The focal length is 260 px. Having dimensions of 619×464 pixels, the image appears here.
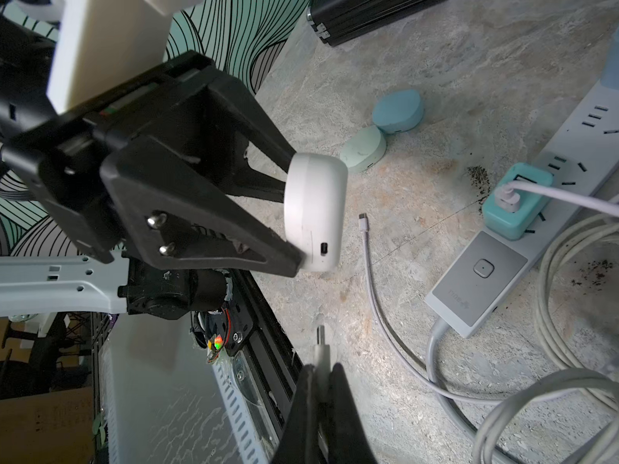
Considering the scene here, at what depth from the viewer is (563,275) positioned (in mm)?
201

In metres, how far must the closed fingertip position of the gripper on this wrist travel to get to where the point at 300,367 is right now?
0.271

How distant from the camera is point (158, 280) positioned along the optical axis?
349 millimetres

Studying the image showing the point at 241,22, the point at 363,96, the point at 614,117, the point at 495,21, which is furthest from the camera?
the point at 241,22

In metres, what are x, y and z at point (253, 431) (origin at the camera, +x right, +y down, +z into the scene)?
(-0.074, 0.247, 0.350)

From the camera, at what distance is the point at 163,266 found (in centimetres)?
13.1

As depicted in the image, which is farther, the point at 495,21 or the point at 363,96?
the point at 363,96

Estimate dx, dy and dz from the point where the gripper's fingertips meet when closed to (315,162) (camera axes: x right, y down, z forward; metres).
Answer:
(-0.001, -0.077, 0.015)

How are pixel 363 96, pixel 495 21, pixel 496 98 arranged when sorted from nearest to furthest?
pixel 496 98
pixel 495 21
pixel 363 96

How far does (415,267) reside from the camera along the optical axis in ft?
0.891

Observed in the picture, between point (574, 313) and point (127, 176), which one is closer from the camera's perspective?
point (127, 176)

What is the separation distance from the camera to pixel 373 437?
0.260 metres

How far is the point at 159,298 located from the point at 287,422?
0.335m

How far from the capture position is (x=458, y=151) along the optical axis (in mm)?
272

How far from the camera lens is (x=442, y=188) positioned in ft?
0.897

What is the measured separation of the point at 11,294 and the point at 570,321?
512mm

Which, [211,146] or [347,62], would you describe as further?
[347,62]

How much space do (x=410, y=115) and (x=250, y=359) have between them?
0.368 metres

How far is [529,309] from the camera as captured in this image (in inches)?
8.24

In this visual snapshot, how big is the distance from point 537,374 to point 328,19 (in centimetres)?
46.8

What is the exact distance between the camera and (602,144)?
18.3 cm

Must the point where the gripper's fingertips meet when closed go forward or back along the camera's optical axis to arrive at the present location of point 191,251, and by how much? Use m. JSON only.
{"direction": "forward", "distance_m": 0.033}

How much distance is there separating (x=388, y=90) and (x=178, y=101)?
310mm

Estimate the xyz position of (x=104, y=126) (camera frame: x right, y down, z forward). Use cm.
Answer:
(-7.4, -3.6, 9.7)

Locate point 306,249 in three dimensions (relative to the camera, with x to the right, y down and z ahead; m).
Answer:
(-0.001, 0.007, 0.115)

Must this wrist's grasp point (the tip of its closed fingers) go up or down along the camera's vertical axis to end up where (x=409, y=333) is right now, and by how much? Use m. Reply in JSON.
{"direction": "down", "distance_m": 0.046}

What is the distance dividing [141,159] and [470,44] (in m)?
0.362
